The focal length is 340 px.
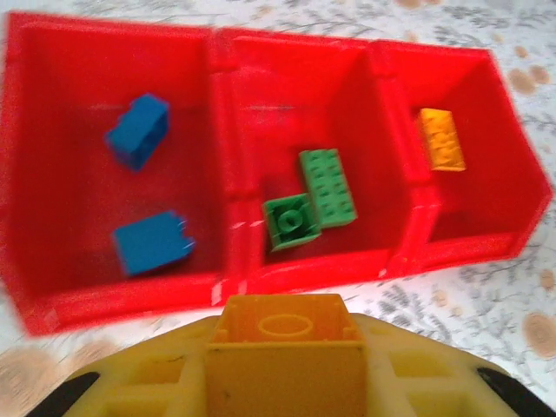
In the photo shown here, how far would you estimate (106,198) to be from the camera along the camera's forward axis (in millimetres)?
244

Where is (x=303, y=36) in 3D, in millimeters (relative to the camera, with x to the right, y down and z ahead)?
(16, -125, 244)

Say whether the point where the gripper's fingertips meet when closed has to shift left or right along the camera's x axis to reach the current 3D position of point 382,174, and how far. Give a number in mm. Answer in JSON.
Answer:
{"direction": "right", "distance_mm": 73}

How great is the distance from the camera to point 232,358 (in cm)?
6.6

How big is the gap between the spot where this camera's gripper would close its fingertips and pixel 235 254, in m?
0.10

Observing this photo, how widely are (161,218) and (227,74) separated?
0.334 ft

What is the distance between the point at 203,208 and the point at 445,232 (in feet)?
0.72

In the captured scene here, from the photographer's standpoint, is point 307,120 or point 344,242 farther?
point 307,120

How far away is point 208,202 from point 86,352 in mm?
126

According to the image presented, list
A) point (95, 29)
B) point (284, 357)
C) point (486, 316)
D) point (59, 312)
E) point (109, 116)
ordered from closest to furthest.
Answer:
1. point (284, 357)
2. point (59, 312)
3. point (95, 29)
4. point (109, 116)
5. point (486, 316)

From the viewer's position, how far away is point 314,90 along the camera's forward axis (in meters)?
0.30

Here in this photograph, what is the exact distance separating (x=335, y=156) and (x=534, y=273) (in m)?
0.23

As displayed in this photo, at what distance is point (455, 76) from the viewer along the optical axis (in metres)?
0.31

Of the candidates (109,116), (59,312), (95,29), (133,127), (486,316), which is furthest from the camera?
(486,316)

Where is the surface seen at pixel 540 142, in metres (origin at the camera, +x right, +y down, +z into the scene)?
(0.307, -0.078, 0.395)

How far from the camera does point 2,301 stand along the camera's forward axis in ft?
0.69

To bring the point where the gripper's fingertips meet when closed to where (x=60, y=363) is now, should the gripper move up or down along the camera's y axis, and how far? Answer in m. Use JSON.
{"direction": "down", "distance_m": 0.061}

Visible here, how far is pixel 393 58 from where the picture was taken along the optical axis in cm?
27.2

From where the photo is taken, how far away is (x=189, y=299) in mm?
206

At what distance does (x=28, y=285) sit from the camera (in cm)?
16.9

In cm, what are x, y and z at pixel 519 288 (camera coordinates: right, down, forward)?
(22.6, 7.5, 31.7)

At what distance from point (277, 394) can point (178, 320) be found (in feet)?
0.61

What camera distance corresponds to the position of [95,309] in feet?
0.62

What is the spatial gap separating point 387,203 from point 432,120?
0.14 m

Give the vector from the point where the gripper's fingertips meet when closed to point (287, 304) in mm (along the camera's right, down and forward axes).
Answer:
(0, -9, -2)

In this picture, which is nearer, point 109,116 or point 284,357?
point 284,357
